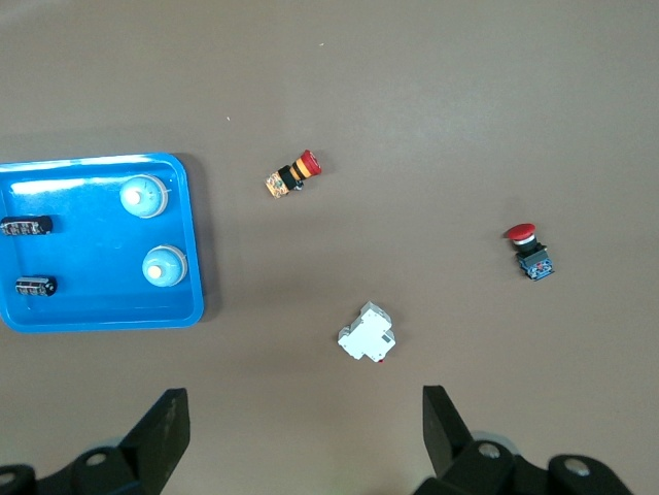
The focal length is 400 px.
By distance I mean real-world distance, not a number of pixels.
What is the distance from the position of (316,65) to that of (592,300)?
1.739 feet

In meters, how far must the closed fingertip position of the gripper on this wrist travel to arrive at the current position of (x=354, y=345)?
0.442

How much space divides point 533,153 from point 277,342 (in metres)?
0.475

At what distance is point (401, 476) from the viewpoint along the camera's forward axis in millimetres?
679

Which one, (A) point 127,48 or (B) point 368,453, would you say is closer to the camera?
(A) point 127,48

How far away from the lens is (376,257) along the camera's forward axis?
1.968 ft

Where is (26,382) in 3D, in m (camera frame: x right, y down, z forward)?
(-0.532, 0.231, 0.687)

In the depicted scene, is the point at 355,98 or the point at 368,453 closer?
the point at 355,98

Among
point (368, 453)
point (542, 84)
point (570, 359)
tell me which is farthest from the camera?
point (368, 453)

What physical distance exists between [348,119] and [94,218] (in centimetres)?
41.9

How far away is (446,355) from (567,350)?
186mm

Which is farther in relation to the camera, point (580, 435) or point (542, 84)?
point (580, 435)

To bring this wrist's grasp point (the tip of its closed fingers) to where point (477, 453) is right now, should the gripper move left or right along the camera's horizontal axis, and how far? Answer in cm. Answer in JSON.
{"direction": "right", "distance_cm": 4.9}

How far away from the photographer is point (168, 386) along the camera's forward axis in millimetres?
671

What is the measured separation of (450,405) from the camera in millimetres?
132

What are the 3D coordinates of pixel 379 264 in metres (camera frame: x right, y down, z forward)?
(0.071, 0.023, 0.602)

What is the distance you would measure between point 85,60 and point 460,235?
59.8cm

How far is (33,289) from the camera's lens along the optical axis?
61.4 centimetres

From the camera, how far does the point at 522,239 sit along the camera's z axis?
55.3cm

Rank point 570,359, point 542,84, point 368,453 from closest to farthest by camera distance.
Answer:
point 542,84 → point 570,359 → point 368,453

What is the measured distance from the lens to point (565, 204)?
1.855 ft

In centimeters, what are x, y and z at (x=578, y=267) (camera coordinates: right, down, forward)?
(36.3, 2.7, 58.3)

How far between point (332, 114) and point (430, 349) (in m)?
0.385

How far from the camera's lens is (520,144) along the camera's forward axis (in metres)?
0.552

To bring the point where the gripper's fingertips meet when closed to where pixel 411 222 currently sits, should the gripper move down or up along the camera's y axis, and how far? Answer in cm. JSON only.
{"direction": "up", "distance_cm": 9.9}

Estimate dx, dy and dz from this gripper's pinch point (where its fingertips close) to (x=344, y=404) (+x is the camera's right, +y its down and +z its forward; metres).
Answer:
(0.031, 0.197, 0.493)

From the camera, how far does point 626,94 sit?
0.530 metres
